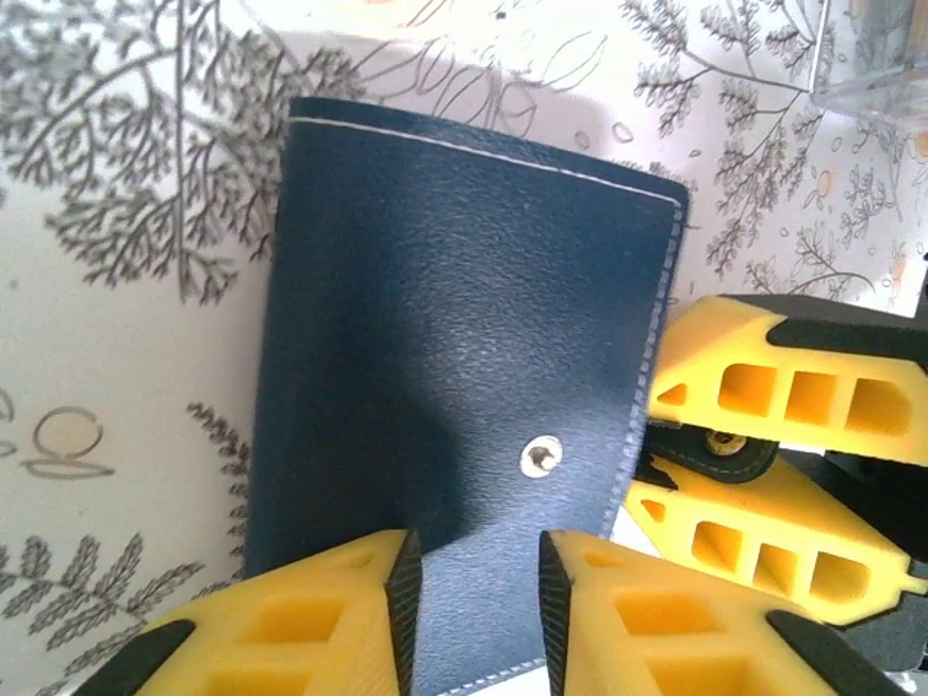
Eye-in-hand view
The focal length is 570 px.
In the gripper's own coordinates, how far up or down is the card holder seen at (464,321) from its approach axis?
3.8 cm up
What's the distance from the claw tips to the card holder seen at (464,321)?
about 3.9 cm
